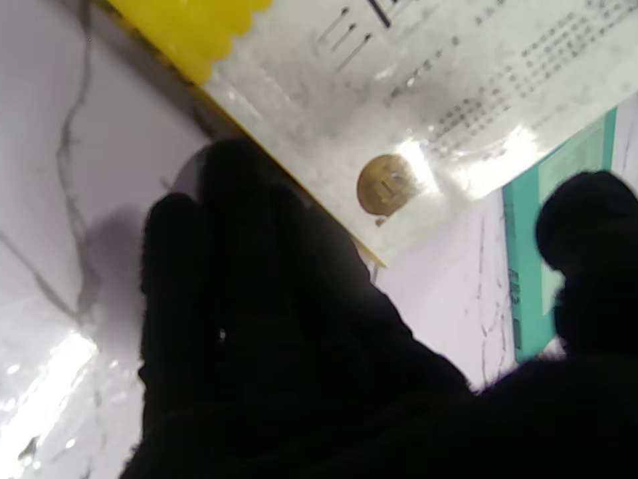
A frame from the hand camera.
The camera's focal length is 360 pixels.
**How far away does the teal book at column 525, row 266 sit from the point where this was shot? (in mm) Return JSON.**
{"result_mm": 248}

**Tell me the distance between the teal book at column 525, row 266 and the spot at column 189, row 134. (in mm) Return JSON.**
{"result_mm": 236}

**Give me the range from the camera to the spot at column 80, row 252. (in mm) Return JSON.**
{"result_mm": 96}

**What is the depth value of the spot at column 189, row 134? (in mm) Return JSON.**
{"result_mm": 109}

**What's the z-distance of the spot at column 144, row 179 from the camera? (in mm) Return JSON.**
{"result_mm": 102}

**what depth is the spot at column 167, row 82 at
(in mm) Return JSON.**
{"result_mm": 103}

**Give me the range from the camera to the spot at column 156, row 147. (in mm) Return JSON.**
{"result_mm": 103}

